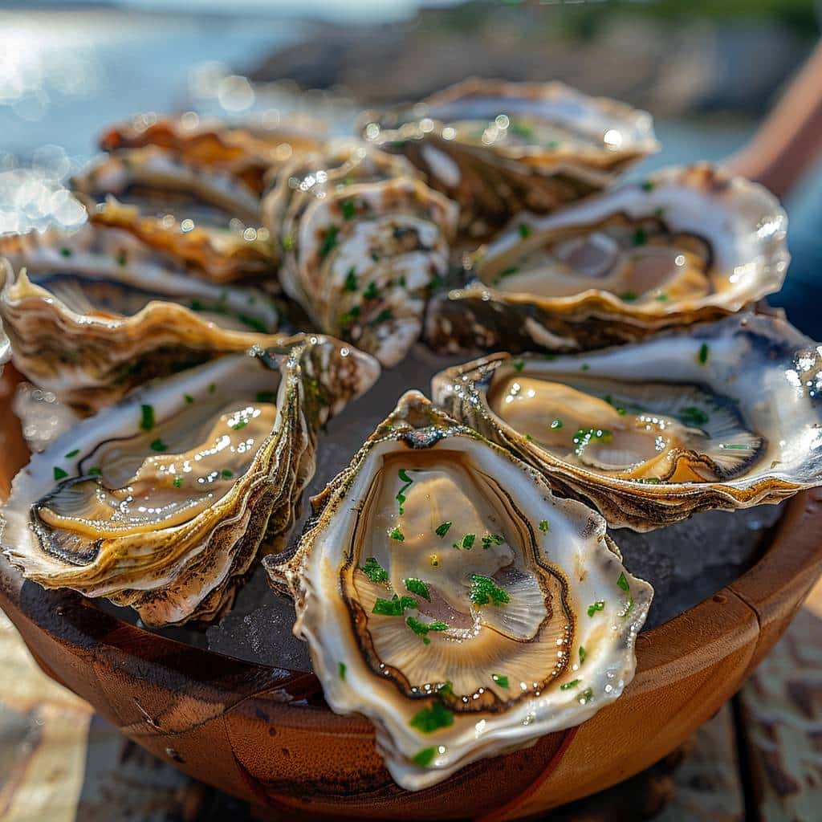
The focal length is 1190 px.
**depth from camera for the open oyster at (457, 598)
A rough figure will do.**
0.28 m

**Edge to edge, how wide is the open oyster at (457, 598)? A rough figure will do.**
0.07 m

